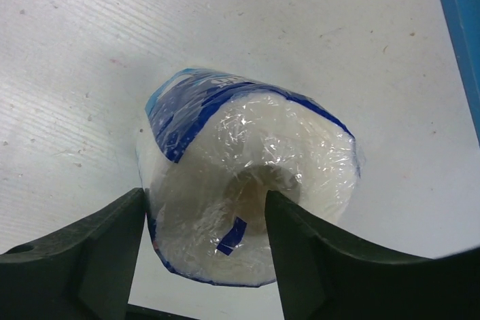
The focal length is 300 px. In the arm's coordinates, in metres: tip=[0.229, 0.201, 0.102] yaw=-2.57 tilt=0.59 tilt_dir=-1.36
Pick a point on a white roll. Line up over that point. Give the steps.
White roll: pixel (268, 145)
Where the gripper would land: (203, 192)
Offset right in the picture ≈ 0.024 m
Offset up in the picture ≈ 0.030 m
Picture right, in the arm's axes = (cos(yaw), sin(yaw)) = (cos(-2.57), sin(-2.57)) = (-0.841, -0.541)
Picture up, in the arm's axes = (-sin(yaw), cos(yaw)) = (0.541, -0.841)
Move = offset right × picture right + offset up × picture up = 0.024 × (-0.841, -0.541) + 0.030 × (0.541, -0.841) = (-0.004, -0.038) m
Goal = tip + move = (0.229, 0.201) + (-0.004, -0.038) = (0.225, 0.163) m
Length of the move = √((-0.004)² + (-0.038)²) = 0.038 m
Lined up before moving (within 0.02 m)? 0.038 ≥ 0.02, so no
